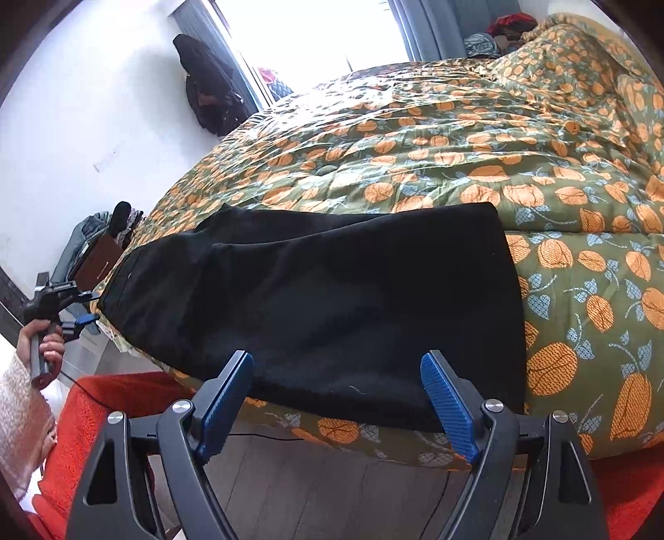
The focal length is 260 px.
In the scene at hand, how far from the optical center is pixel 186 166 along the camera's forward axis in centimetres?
186.0

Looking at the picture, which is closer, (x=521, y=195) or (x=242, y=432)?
(x=521, y=195)

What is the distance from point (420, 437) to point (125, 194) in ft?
7.290

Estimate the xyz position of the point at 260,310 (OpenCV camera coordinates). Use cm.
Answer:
(-6.1, 2.0, 20.1)

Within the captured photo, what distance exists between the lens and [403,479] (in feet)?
1.342

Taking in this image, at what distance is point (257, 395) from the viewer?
160 mm

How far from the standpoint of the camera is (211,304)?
9.02 inches

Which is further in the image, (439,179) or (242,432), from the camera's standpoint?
(242,432)

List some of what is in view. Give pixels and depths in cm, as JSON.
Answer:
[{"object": "dark coat", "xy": [208, 83], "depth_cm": 155.4}]

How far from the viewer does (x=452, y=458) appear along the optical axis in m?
0.118

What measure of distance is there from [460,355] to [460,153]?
0.303 metres

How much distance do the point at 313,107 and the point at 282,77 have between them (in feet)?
8.305

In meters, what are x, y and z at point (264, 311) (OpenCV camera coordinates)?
(-0.058, 0.021, 0.199)

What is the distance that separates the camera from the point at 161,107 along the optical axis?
1.440 m

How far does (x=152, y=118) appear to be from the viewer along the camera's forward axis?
1.403 m

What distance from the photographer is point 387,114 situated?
446mm

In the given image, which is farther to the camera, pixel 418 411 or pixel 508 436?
pixel 418 411

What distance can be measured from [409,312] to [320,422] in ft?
0.316
